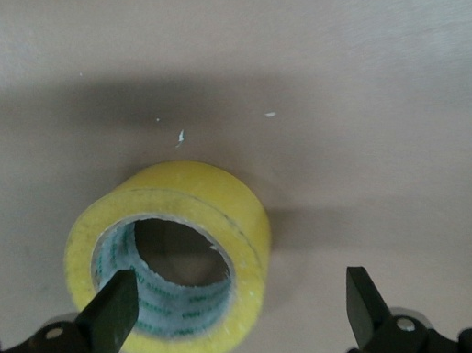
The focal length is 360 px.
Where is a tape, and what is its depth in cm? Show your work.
Location: (186, 323)
Opposite edges: (66, 246), (266, 275)
Size in pixels = √((266 − 66)² + (275 − 246)²) = 202 px
True size ≈ 10.6 cm
Depth = focal length × true size / size in pixels = 360 × 10.6 / 202 = 18.9 cm
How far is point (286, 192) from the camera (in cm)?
21.6
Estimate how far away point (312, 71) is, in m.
0.198
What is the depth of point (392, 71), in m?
0.194
